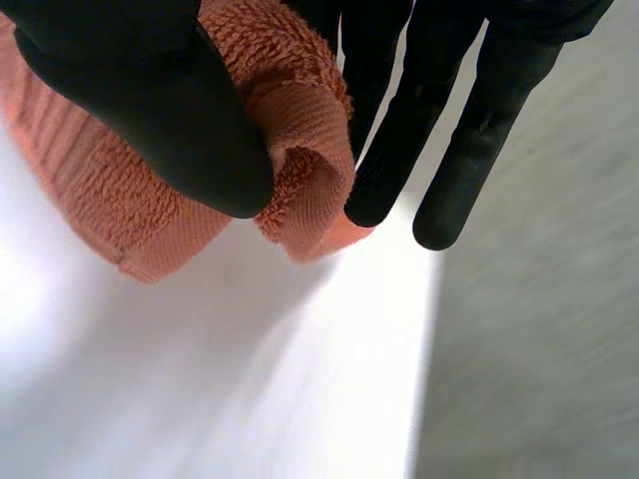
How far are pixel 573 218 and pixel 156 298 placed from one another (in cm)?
61.0

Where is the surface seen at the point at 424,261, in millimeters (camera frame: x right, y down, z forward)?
(153, 36, 554)

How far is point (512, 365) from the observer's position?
31.46 inches

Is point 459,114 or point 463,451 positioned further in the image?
point 463,451

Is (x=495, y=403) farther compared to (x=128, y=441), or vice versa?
(x=495, y=403)

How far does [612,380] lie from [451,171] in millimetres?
851

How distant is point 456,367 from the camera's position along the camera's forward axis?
33.81 inches

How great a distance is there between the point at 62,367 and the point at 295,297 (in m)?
0.19

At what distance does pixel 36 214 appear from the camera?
25.8 centimetres

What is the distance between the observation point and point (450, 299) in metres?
0.77

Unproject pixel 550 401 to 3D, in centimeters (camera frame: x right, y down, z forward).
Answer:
(49.0, 34.6, 81.3)

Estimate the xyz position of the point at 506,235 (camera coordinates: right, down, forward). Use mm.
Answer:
(318, -2, 655)

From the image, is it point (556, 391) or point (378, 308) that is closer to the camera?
point (378, 308)

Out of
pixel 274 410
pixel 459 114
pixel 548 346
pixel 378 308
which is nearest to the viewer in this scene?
pixel 274 410

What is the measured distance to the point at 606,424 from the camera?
794mm

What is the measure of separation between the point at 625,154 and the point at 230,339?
22.70 inches

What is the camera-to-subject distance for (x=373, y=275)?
45.7 cm

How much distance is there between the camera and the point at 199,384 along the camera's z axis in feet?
0.87

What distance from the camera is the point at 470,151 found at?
0.393 ft

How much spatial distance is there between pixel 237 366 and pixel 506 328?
63.9cm

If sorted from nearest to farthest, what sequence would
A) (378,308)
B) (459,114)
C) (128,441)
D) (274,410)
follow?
(128,441) → (274,410) → (378,308) → (459,114)

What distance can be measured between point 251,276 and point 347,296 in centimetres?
11.4

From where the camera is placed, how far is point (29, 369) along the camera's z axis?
211 millimetres
